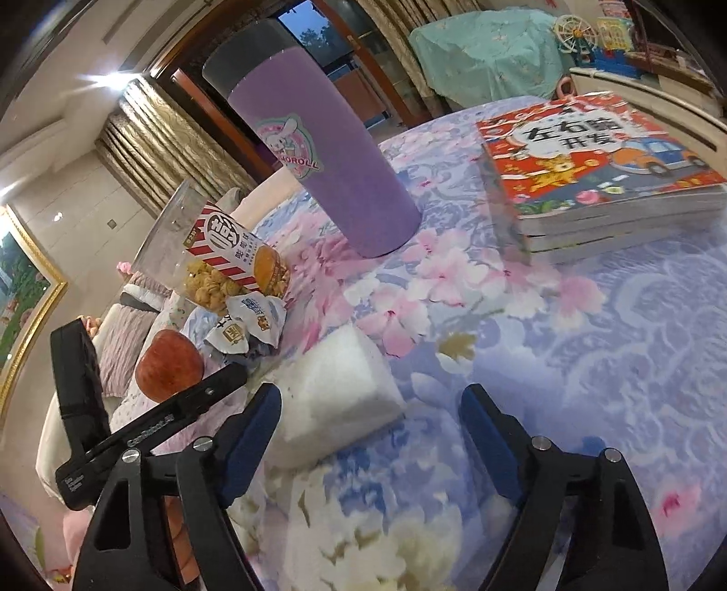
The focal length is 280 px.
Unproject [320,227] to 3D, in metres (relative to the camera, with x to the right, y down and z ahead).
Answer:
(-0.059, -0.101, 0.318)

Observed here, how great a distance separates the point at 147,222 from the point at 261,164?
1.341 m

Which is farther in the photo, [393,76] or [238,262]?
[393,76]

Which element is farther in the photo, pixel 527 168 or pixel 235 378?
pixel 235 378

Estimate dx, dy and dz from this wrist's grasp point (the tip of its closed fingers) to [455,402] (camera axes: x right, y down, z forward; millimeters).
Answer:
(36, 3, -15)

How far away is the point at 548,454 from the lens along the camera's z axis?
2.43 inches

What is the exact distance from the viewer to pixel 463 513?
8.1 cm

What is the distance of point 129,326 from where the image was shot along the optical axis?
1.370 meters

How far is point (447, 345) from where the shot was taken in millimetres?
134

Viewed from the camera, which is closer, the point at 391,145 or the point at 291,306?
the point at 291,306

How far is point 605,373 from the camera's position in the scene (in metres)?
0.080

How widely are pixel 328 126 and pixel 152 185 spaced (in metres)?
2.886

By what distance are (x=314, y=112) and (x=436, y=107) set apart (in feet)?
7.505

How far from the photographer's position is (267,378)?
0.203m

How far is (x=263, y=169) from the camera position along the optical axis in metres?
2.202

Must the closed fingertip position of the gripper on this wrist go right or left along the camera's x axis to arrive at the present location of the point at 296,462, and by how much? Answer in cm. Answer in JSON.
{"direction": "left", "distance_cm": 3.8}

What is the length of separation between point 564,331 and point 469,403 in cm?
5.5

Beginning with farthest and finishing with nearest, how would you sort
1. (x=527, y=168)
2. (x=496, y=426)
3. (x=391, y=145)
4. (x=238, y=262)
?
(x=391, y=145)
(x=238, y=262)
(x=527, y=168)
(x=496, y=426)

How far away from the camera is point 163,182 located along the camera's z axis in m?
1.876

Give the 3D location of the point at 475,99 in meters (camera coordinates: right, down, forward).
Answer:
(0.614, -1.234, 1.186)

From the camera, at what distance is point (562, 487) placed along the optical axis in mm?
49

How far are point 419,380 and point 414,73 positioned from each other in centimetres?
237.3

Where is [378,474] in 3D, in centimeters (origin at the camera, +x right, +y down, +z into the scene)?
(0.4, 7.2, 11.0)

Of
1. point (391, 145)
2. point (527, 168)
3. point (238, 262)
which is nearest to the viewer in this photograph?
point (527, 168)

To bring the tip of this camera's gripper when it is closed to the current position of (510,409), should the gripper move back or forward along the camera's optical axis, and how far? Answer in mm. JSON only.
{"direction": "back", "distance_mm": 31}

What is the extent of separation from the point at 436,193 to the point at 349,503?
23.1 cm

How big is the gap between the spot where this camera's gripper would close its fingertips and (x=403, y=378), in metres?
0.018
